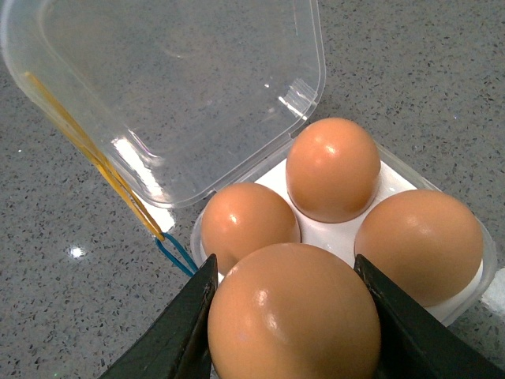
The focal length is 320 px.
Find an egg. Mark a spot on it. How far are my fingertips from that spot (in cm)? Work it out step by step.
Where the fingertips would meet: pixel (277, 264), depth ≈ 10.0 cm
Egg: pixel (293, 313), depth ≈ 6.4 cm
Forward = object depth - fingertip depth = 6.4 - 10.0 = -3.6 cm
Right of the fingertips ≈ 0.0 cm
Down from the fingertips ≈ 0.2 cm
Total distance = √(forward² + right² + down²) = √((-3.6)² + 0.0² + 0.2²) = 3.6 cm
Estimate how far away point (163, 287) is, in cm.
17.1
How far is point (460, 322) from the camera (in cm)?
13.5
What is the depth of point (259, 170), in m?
0.164
